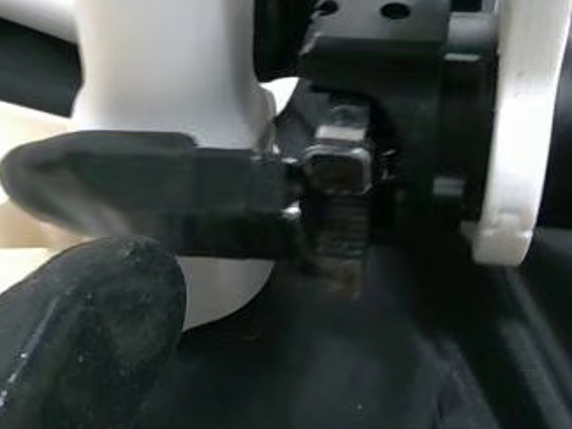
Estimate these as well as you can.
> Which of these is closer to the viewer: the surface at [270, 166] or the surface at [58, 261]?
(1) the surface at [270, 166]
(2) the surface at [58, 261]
2
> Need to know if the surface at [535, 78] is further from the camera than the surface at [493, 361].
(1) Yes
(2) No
2
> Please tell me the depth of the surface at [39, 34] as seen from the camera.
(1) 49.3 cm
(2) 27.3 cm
2
